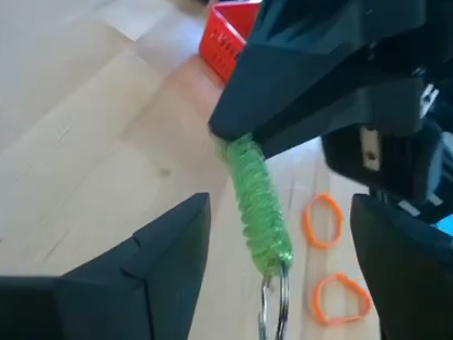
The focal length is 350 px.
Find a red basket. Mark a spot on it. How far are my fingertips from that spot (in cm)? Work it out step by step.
Where the fingertips would meet: at (279, 209), depth ≈ 11.0 cm
Red basket: at (221, 59), depth ≈ 37.9 cm
Ahead = object depth − fingertip depth = 37.9 − 11.0 = 26.9 cm
Right of the fingertips ≈ -3.9 cm
Down from the fingertips ≈ -11.6 cm
Distance = √(ahead² + right² + down²) = √(26.9² + (-3.9)² + (-11.6)²) = 29.6 cm
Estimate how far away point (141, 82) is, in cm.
31.4
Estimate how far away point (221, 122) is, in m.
0.107
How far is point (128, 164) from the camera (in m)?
0.255
